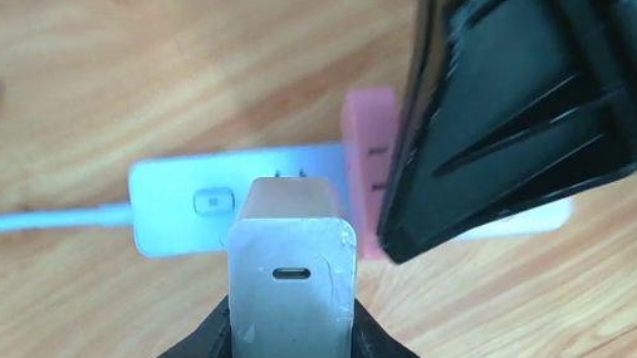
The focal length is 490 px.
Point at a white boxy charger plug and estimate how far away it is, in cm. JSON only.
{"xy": [292, 255], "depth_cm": 10.8}
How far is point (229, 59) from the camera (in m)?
0.25
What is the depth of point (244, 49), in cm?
25.2
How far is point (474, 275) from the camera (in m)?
0.26
